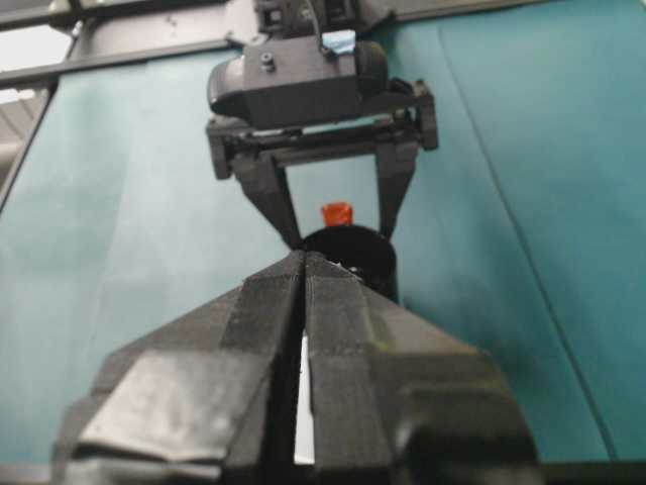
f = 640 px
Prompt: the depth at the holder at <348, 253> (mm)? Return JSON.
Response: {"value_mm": 440}

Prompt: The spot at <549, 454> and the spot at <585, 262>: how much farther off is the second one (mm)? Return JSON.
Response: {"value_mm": 104}

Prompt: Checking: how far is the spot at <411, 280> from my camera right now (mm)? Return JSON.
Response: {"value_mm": 480}

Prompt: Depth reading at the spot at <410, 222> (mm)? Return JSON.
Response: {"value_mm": 527}

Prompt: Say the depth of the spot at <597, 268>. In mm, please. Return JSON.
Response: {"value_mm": 466}

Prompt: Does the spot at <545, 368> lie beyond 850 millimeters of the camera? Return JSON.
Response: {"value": false}

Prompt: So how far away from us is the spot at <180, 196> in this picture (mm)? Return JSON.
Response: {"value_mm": 594}

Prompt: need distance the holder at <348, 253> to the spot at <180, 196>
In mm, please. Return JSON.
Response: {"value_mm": 226}

